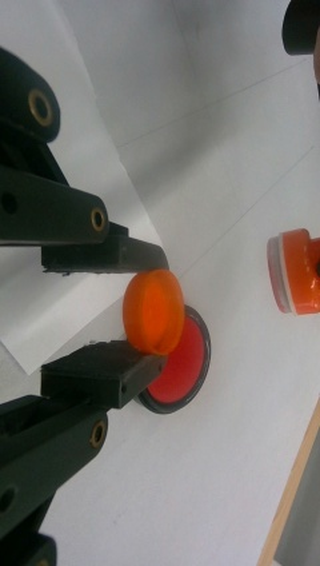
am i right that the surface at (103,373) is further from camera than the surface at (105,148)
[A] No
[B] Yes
[A]

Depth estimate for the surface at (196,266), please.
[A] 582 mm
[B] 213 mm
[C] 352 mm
[B]

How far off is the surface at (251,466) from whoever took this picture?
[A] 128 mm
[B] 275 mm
[B]

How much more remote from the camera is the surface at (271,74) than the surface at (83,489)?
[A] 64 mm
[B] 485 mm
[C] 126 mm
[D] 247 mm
[C]

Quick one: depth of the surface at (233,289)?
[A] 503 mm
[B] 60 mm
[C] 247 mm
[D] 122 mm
[C]

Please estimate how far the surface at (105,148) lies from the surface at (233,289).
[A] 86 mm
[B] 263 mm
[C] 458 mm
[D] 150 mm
[D]

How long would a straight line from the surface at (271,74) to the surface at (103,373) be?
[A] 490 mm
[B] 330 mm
[B]

